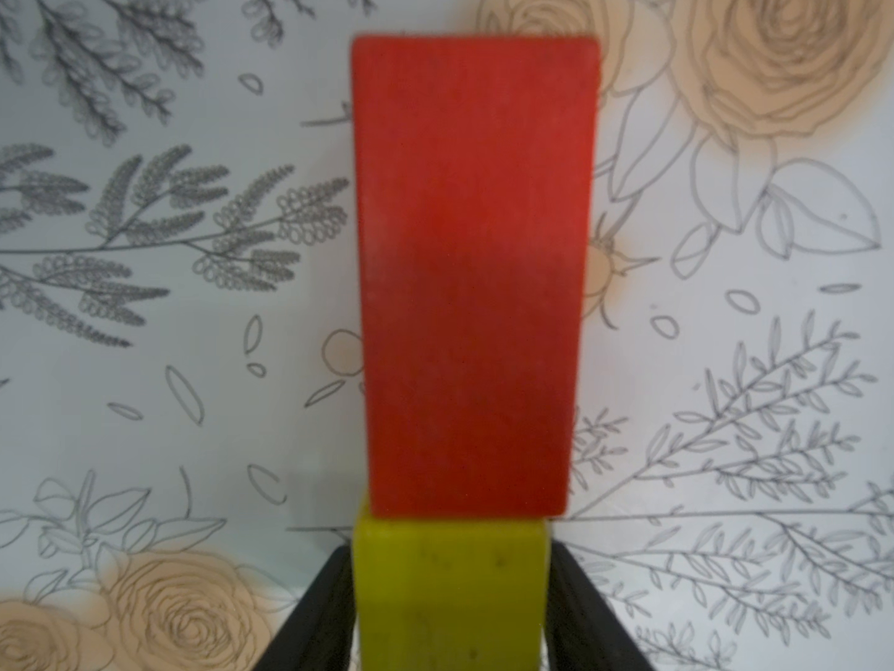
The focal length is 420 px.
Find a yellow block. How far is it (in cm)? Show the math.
Position in the image: (451, 582)
Endpoints: (356, 603), (543, 617)
Span in the image = √((543 − 356)² + (617 − 603)²) = 188 px
Actual span ≈ 3.0 cm
Depth = focal length × actual span / span in the image = 420 × 3.0 / 188 = 6.7 cm
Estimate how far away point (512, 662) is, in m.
0.069
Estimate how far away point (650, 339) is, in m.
0.085
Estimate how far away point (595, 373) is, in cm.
8.7
